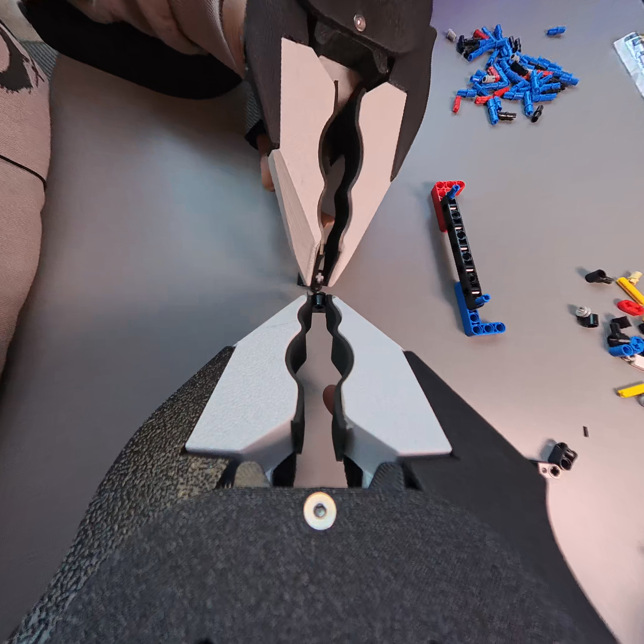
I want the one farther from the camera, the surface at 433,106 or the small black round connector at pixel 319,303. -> the surface at 433,106
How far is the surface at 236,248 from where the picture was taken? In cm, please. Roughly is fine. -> 19 centimeters
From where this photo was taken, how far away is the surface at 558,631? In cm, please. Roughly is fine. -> 4 centimeters
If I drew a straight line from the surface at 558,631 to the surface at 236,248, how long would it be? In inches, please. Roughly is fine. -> 8 inches
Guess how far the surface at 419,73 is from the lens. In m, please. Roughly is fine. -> 0.13 meters
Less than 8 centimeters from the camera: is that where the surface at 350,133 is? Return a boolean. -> false
